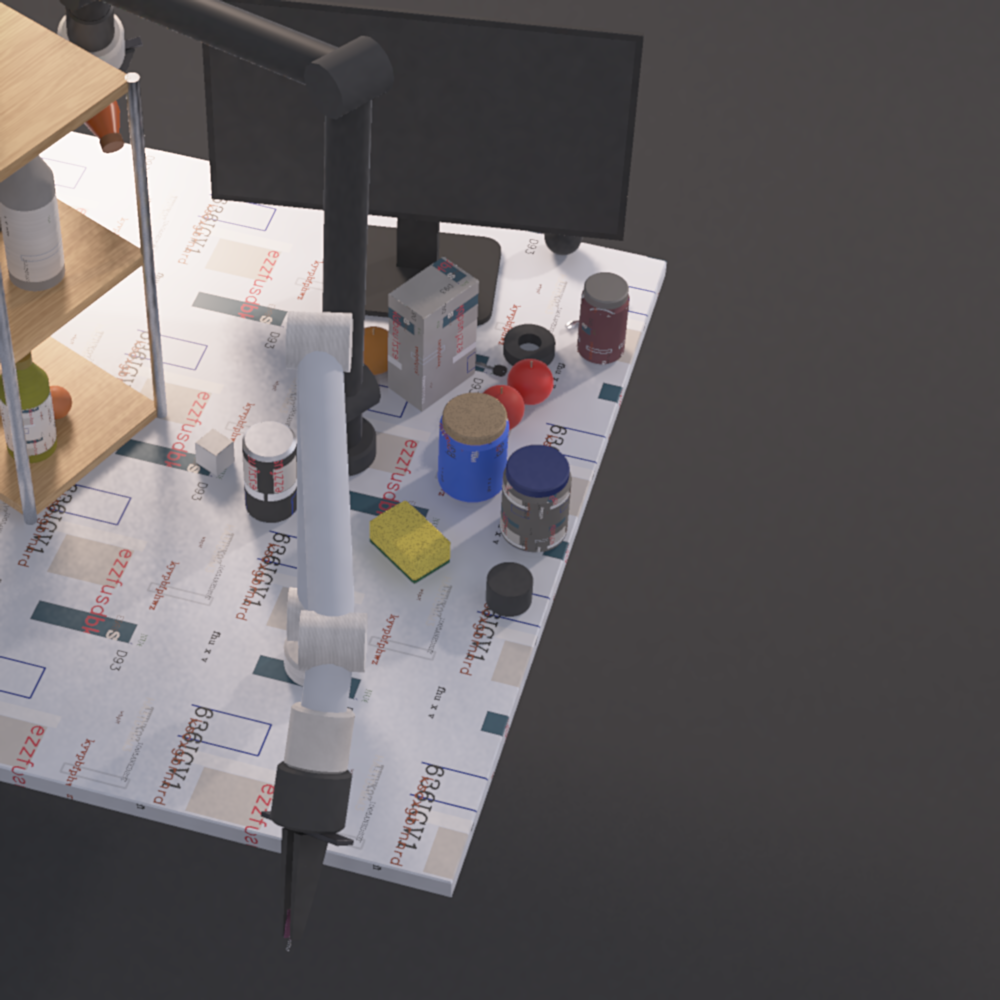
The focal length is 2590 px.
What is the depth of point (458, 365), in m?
3.34
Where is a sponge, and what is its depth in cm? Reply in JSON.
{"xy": [409, 541], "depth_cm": 313.9}
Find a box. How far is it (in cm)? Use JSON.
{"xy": [432, 333], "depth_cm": 324.3}
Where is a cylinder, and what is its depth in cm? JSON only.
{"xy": [509, 589], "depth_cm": 309.5}
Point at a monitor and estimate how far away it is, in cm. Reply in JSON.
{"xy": [441, 133], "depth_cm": 330.2}
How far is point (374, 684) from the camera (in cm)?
304.2
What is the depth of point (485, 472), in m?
3.19
